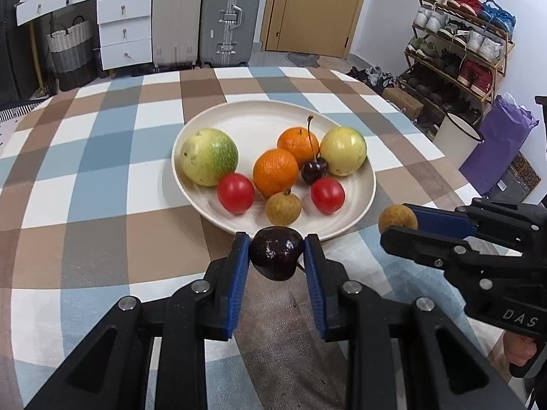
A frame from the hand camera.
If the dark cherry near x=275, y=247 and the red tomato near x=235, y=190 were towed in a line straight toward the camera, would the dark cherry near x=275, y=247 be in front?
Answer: yes
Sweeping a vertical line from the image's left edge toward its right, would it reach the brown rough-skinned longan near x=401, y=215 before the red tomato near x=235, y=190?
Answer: no
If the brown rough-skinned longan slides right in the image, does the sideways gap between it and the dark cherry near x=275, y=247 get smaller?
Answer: no
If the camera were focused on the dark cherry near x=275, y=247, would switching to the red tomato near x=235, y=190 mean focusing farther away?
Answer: yes
